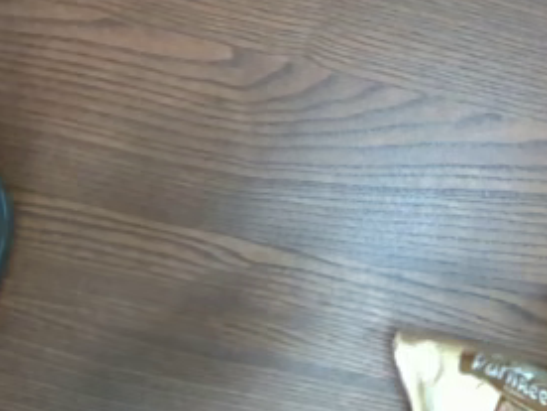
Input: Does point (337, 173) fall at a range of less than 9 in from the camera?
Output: no
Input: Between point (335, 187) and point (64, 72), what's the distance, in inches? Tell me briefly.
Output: approx 7.5 in
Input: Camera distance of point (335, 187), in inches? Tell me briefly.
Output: Looks like 16.9 in.
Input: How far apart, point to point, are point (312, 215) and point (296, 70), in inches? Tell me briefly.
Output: Just about 3.8 in.
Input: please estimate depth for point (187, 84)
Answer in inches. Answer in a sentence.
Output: It's roughly 17.0 in from the lens.
